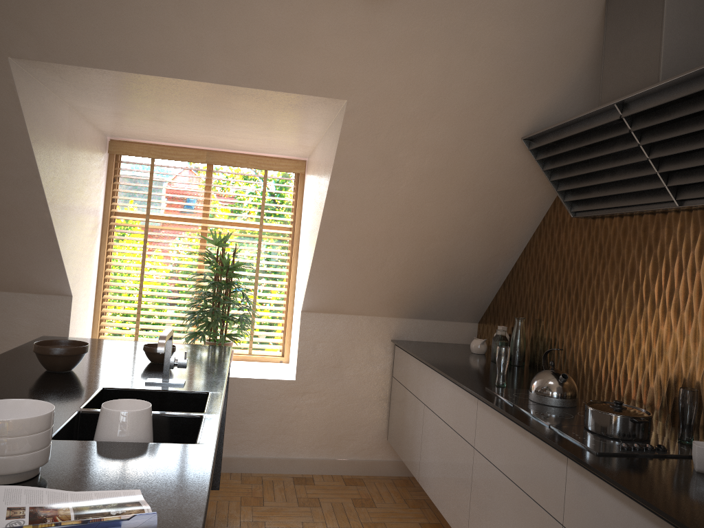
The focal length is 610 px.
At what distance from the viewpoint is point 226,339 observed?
4.55m

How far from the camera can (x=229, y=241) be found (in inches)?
179

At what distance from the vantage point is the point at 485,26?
2.56m

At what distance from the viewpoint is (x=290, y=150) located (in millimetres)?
4348

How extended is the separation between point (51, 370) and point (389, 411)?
2.35 metres

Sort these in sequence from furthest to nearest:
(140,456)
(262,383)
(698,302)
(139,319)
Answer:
(139,319) > (262,383) > (698,302) > (140,456)

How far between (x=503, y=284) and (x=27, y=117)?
286cm

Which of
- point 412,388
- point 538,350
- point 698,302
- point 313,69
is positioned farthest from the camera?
point 412,388

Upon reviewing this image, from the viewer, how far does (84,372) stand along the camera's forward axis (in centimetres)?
246

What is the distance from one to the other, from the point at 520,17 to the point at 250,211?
2.74 m

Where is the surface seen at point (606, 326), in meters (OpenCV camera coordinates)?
(1.17, 0.40, 2.80)

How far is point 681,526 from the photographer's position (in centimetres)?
139

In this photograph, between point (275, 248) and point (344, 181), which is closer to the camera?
point (344, 181)

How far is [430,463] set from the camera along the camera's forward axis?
3.22 metres

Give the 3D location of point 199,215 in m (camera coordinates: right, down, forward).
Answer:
(-1.16, -0.17, 4.65)

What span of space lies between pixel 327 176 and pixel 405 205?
46cm

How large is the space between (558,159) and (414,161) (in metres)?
0.70

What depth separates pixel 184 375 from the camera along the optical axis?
102 inches

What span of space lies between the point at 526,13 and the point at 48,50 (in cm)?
200

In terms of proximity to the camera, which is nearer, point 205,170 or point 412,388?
point 412,388

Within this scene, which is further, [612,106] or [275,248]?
[275,248]

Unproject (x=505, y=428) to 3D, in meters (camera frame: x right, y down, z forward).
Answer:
(0.60, 0.74, 2.37)

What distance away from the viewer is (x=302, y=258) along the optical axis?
437 centimetres
